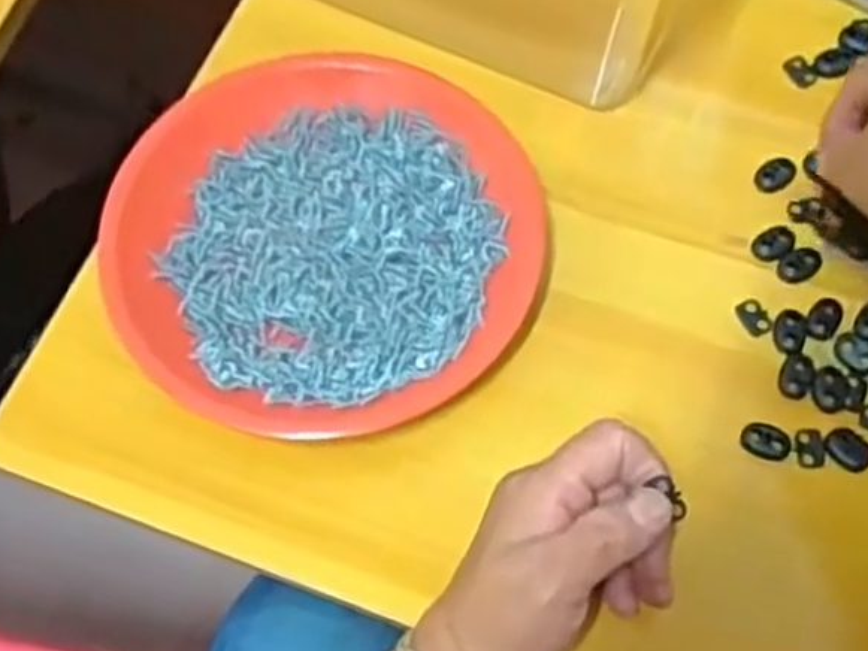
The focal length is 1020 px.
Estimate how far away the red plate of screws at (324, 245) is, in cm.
47.3
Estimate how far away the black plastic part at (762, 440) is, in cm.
45.4
